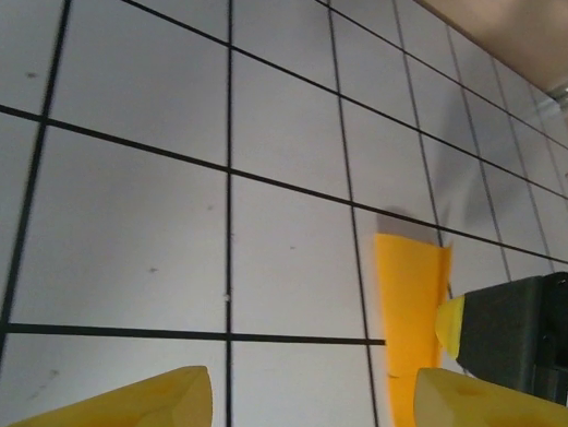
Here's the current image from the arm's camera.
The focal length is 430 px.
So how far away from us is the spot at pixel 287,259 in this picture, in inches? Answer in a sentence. The estimated depth of the spot at pixel 287,259 from the camera is 10 inches.
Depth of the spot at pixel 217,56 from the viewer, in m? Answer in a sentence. The estimated depth of the spot at pixel 217,56 from the camera is 0.30 metres.
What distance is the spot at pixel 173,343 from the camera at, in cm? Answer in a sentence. The camera sees the spot at pixel 173,343 at a depth of 21 centimetres.
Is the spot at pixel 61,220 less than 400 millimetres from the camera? Yep
